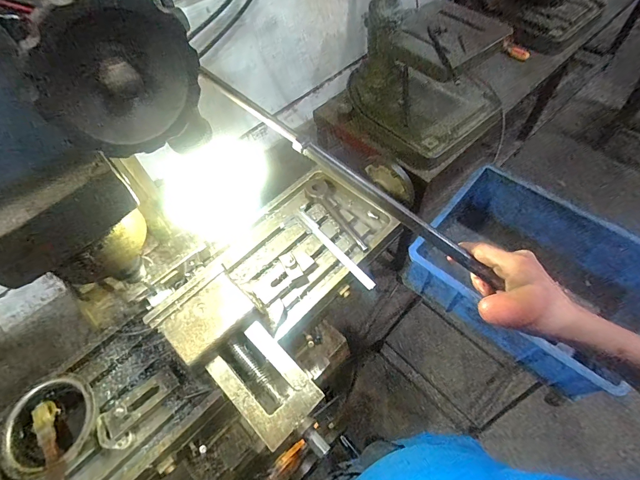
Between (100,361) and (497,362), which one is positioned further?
(497,362)

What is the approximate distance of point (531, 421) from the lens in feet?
4.016

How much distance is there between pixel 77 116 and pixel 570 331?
0.436 metres

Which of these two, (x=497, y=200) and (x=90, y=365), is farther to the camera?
(x=497, y=200)

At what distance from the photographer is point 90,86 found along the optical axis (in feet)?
0.745

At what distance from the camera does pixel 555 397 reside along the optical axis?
2.299ft

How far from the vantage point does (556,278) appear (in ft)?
2.749

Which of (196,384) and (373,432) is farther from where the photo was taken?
(373,432)

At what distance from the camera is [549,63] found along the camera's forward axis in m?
1.307

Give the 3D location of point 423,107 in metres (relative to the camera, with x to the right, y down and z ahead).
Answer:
(0.324, -0.417, 1.104)

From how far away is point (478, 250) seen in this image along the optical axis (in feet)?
1.199

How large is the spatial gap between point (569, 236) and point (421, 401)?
830 mm

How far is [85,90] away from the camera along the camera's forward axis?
0.226 m

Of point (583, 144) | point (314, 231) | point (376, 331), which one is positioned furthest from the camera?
point (583, 144)

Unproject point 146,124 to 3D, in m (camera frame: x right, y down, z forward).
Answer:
(-0.125, -0.083, 0.254)

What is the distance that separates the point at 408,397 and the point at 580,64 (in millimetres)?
2014

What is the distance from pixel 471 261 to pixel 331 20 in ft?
5.693

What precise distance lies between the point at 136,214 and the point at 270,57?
1.523 metres

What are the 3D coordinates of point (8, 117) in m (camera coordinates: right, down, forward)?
(-0.200, -0.079, 0.225)

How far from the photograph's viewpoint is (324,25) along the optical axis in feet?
5.596

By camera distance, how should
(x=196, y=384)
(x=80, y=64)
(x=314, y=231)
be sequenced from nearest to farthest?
1. (x=80, y=64)
2. (x=196, y=384)
3. (x=314, y=231)

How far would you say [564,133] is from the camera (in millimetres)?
2184

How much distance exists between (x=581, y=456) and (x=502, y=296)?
1269 millimetres
